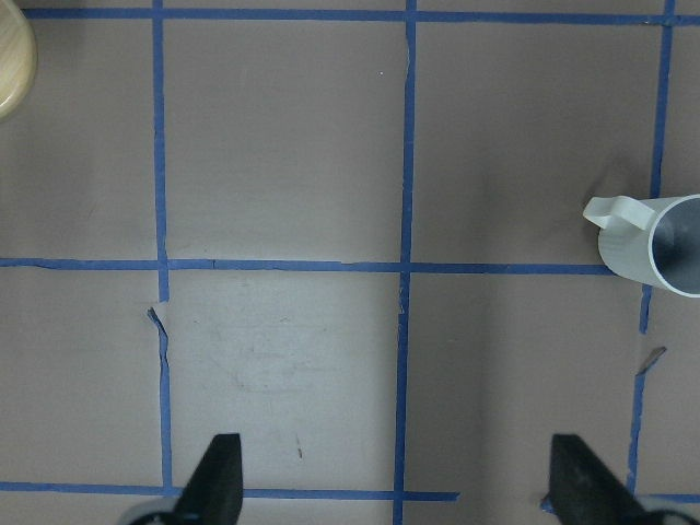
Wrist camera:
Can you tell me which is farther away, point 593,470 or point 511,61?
point 511,61
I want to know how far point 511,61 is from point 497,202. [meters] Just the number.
0.135
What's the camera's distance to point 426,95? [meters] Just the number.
0.489
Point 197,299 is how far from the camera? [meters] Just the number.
0.513
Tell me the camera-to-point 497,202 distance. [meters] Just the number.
0.499
